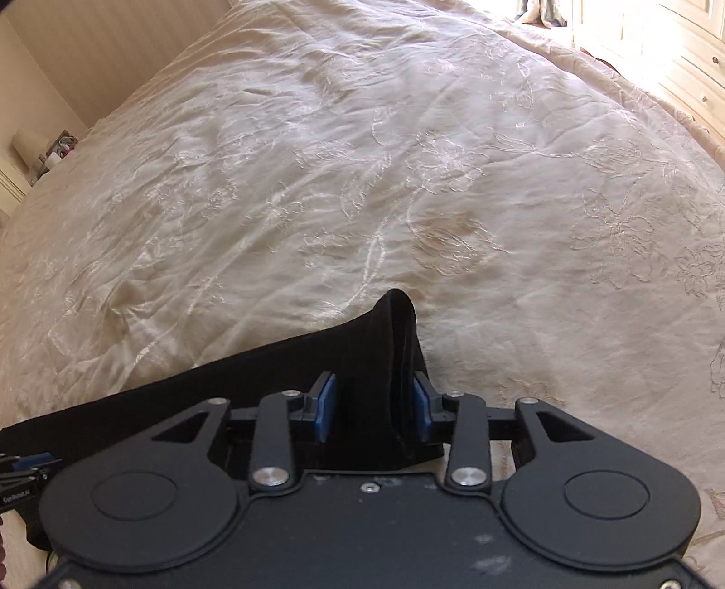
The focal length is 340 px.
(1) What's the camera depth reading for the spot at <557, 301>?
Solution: 19.1 cm.
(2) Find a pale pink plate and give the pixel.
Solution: I don't see the pale pink plate anywhere in the frame.
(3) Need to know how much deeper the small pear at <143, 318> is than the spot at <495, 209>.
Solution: This photo doesn't show any small pear.
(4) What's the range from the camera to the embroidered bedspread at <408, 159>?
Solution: 28.7 cm.
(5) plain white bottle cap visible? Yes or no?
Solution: No.
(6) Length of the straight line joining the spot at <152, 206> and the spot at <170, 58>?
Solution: 195.7 cm.
